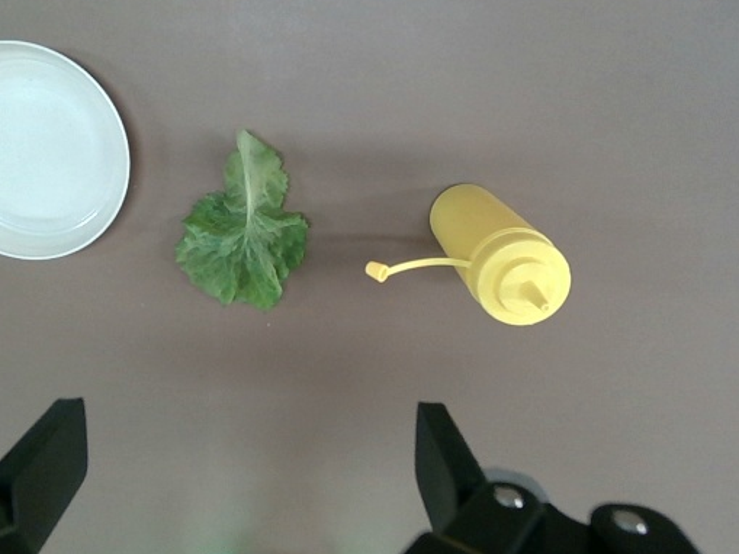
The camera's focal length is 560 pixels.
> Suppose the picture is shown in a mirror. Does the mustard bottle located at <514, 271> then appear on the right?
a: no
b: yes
a
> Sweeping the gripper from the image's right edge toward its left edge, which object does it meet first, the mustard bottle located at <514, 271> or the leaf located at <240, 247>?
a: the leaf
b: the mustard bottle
b
